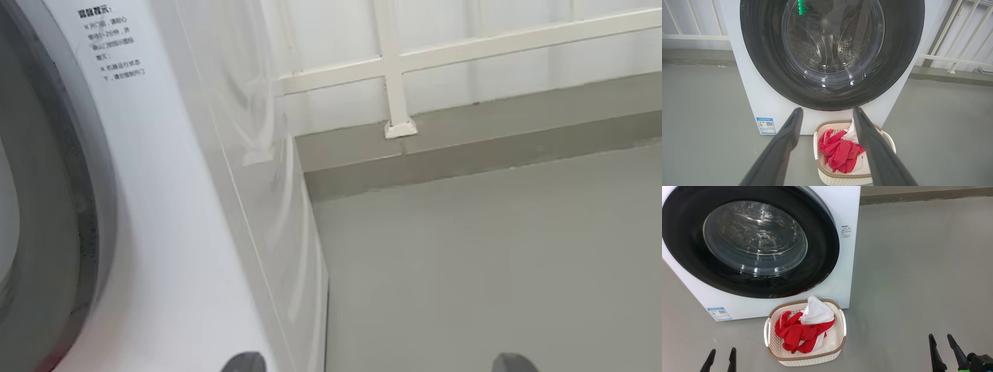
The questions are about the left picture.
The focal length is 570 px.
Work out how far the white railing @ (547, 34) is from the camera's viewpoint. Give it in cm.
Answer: 136.2
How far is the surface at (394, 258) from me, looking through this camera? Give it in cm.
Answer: 108.0
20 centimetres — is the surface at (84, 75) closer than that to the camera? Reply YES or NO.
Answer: NO.
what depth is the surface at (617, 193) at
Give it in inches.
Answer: 44.7
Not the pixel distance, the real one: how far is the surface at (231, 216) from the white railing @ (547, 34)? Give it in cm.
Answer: 109.4
